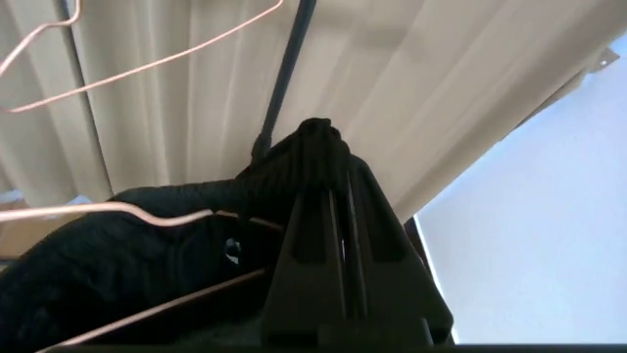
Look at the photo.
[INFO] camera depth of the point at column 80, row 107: 82.6 centimeters
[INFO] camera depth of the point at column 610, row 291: 81.8 centimeters
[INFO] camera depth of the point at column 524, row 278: 101.9 centimeters
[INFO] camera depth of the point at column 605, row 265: 83.3 centimeters
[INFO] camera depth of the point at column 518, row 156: 103.9 centimeters
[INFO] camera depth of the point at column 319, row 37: 75.0 centimeters
